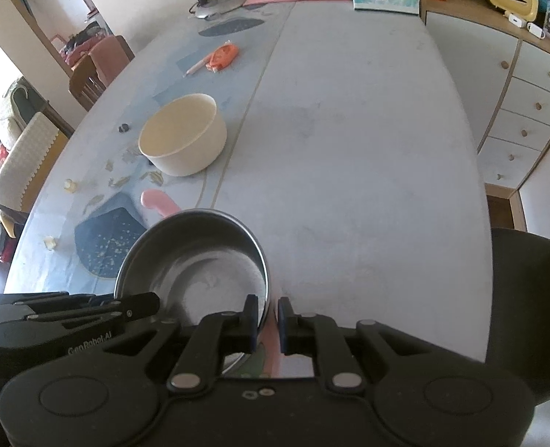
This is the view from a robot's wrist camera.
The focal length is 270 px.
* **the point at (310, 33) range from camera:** 18 in.
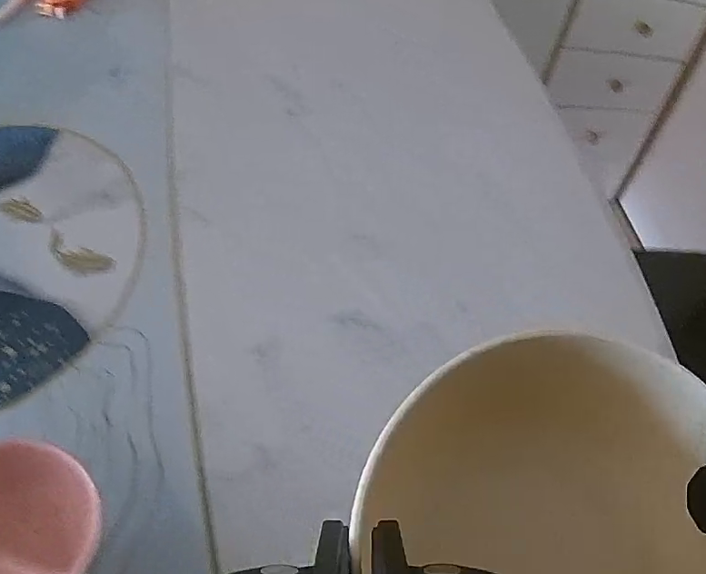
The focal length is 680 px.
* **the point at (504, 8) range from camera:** 40 in.
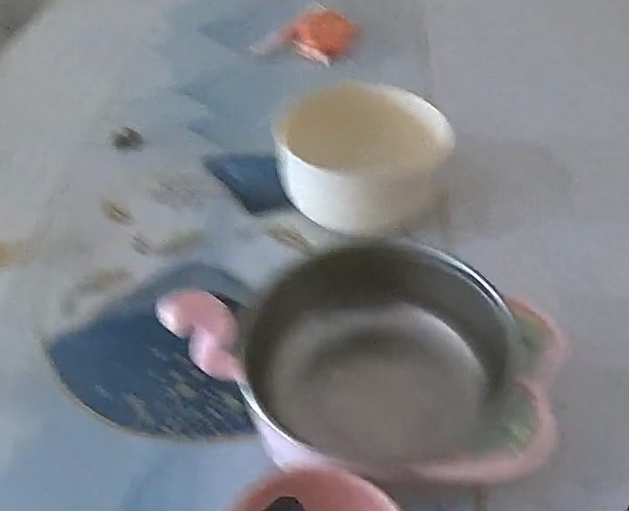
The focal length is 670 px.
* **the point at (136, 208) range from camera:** 19 in.
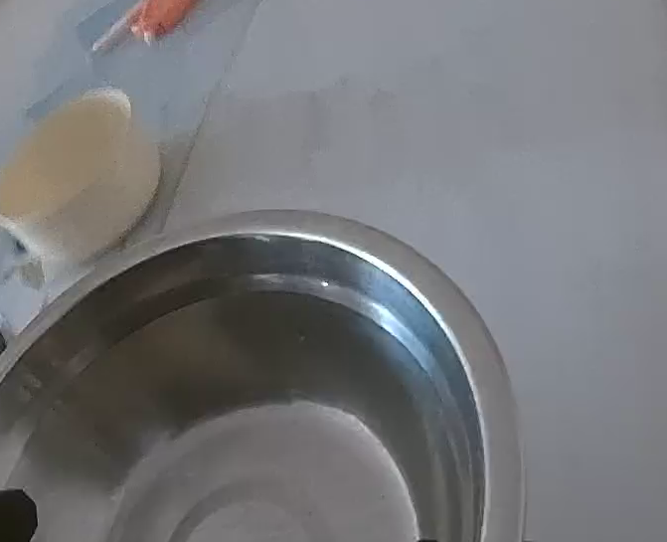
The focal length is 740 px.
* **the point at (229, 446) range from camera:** 8 in.
